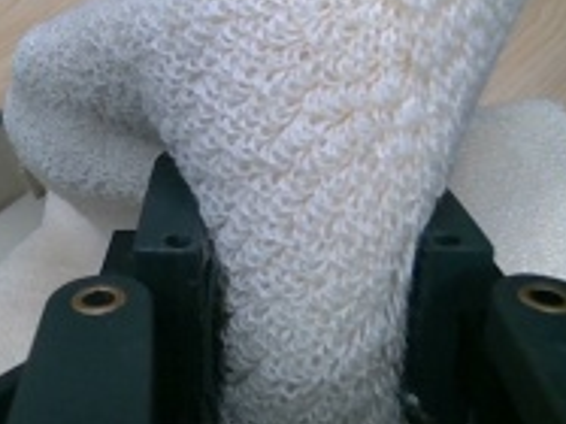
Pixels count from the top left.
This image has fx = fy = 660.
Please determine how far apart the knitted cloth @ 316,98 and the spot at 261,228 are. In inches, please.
0.7
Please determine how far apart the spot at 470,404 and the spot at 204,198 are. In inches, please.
1.6
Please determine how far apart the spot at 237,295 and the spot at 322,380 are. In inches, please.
0.6
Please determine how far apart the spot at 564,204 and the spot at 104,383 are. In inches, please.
3.6
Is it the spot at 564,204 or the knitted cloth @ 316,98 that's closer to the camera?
knitted cloth @ 316,98
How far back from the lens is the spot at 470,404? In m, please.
0.083
